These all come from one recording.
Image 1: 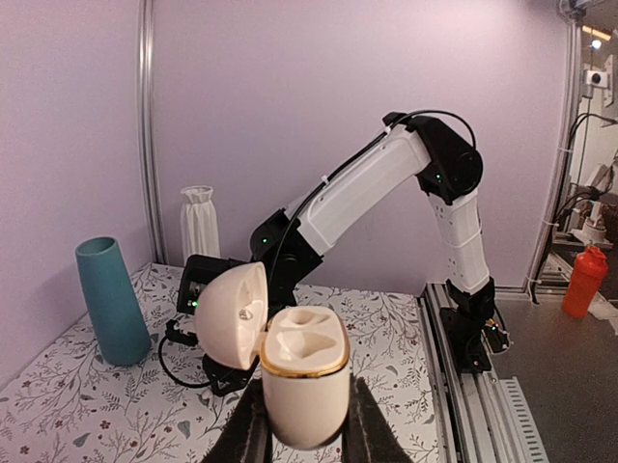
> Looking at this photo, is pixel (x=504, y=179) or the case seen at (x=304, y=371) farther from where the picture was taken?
Pixel (x=504, y=179).
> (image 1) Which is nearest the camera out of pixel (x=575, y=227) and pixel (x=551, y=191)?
Pixel (x=551, y=191).
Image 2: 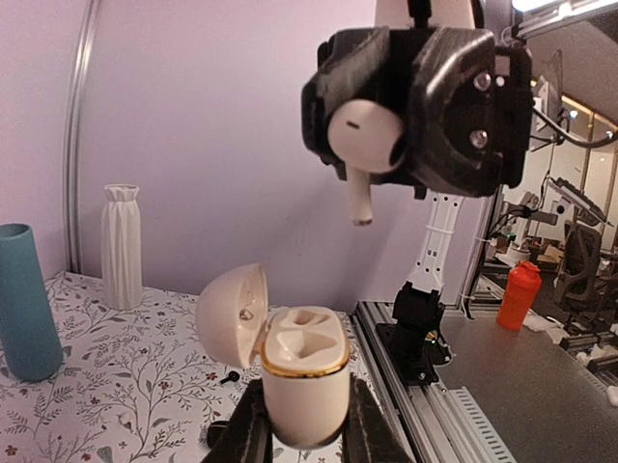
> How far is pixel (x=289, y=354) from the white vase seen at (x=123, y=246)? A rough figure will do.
About 575 millimeters.
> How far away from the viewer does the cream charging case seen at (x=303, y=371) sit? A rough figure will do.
About 66 millimeters.
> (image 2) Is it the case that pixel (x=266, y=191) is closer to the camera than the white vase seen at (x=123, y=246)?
No.
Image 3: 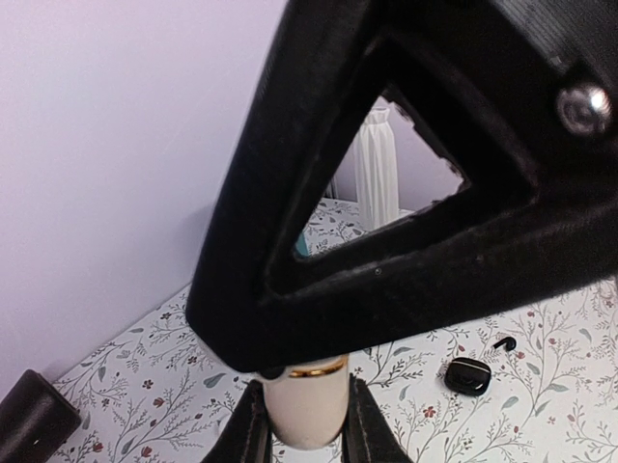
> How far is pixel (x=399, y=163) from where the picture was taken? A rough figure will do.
About 722 millimeters.
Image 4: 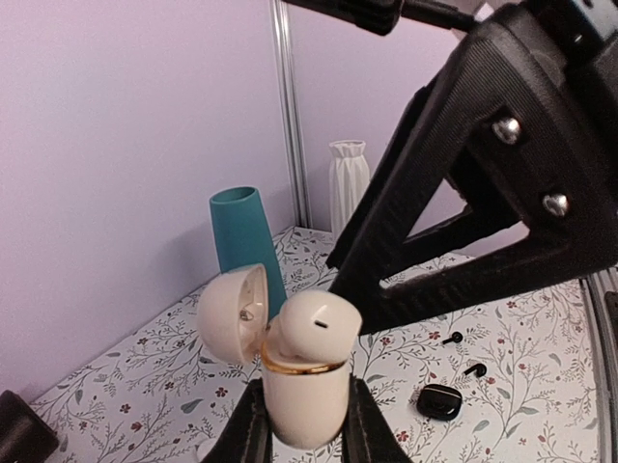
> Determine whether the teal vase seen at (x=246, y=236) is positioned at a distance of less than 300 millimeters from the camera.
No.
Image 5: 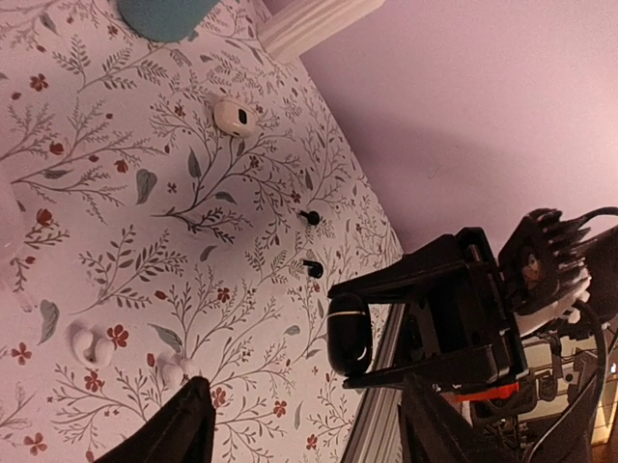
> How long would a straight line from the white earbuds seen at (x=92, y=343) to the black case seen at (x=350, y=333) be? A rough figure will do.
About 159 millimeters.
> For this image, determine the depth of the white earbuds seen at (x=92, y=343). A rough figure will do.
About 170 millimeters.
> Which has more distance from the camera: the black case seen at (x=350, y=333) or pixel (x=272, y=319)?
Pixel (x=272, y=319).
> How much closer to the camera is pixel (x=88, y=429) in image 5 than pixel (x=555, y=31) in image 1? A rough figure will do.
369 millimeters.
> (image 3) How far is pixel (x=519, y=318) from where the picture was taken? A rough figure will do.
About 381 millimeters.
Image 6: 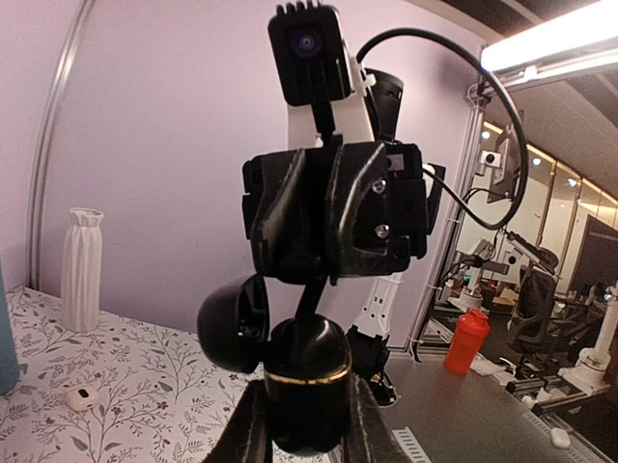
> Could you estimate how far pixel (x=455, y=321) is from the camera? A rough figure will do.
About 1208 millimeters.
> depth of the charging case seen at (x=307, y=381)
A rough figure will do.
About 67 millimeters.
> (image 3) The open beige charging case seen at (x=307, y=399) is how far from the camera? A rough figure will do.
About 67 millimeters.
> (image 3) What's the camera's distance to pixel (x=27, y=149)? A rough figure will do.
About 327 millimeters.
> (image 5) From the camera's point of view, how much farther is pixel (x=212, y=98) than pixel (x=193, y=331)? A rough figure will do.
About 103 millimeters.
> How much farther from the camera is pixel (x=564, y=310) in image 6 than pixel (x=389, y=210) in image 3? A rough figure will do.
1657 millimeters.
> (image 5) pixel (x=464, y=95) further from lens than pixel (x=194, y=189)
Yes.
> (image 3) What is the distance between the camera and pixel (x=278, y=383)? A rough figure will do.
About 68 millimeters.
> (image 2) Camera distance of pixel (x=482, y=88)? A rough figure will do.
About 97 millimeters.
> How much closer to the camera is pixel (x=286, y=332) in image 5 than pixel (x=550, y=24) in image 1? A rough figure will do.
188 millimeters.
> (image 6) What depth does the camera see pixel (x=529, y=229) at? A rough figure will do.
About 3712 millimeters.
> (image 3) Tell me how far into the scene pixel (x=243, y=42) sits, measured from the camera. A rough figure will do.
About 587 millimeters.
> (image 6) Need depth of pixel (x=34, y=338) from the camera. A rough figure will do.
About 444 millimeters.
